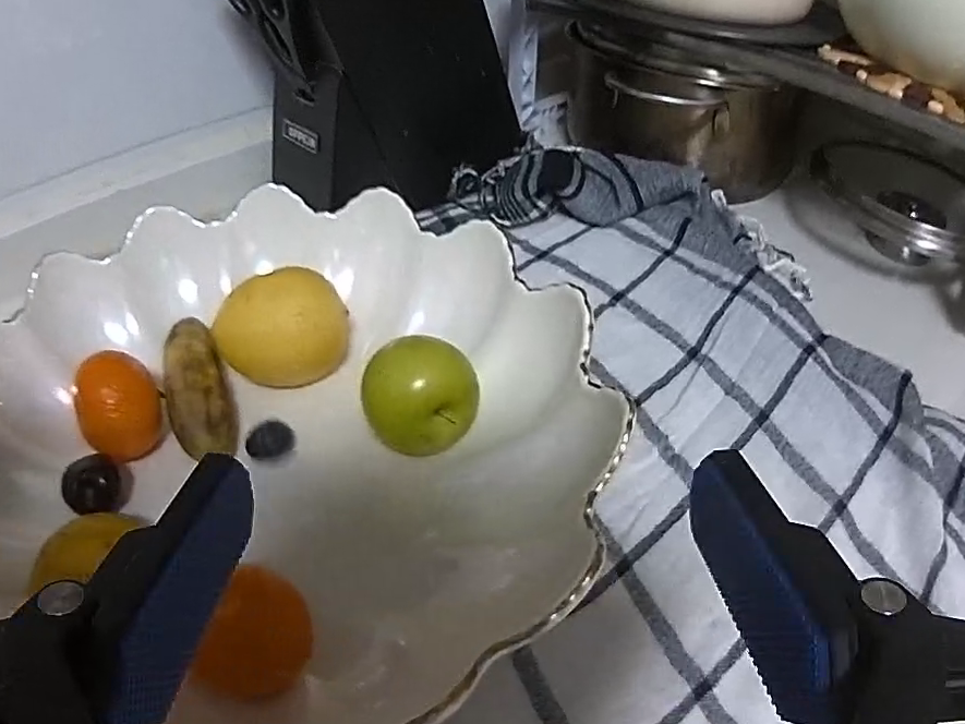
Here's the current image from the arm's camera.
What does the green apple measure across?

1.9 inches.

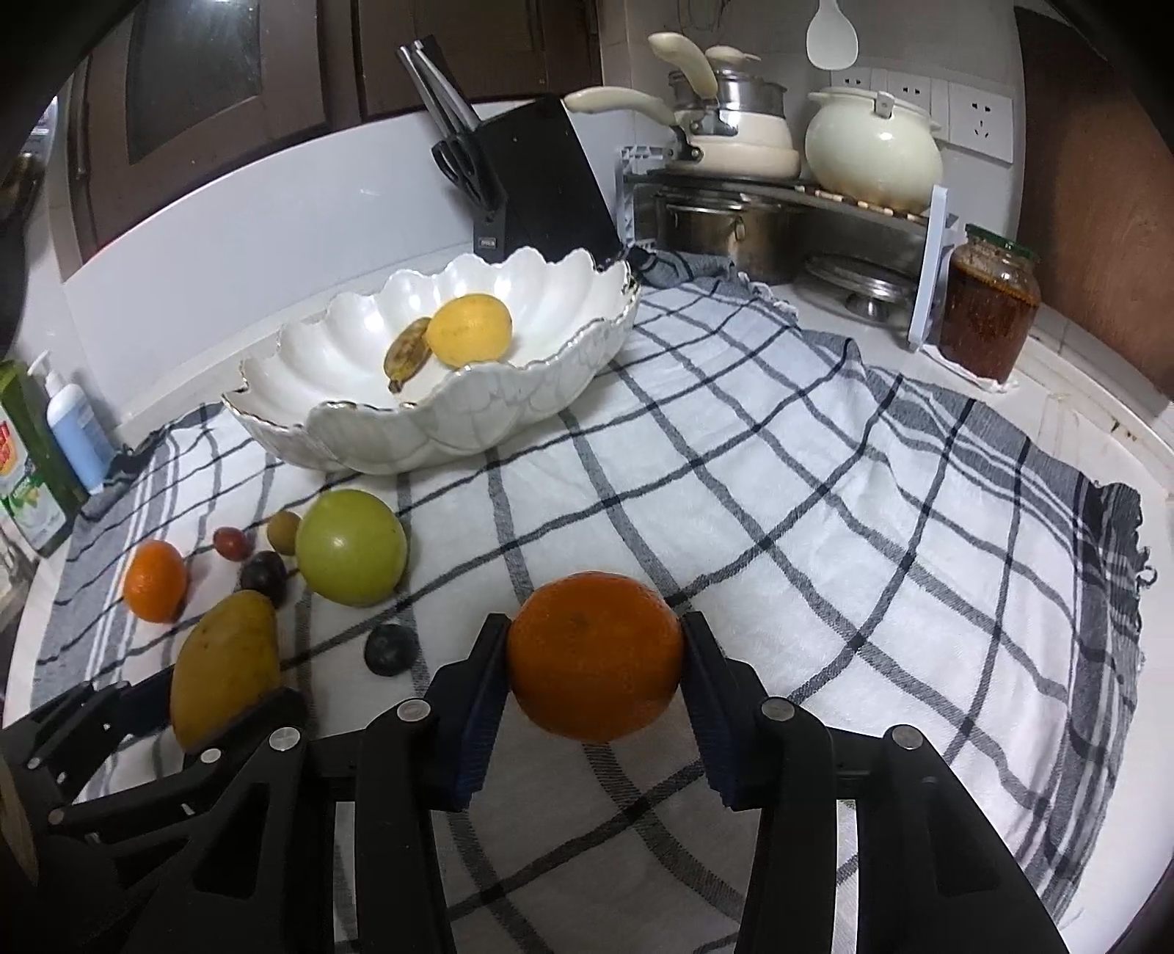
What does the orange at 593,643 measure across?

1.6 inches.

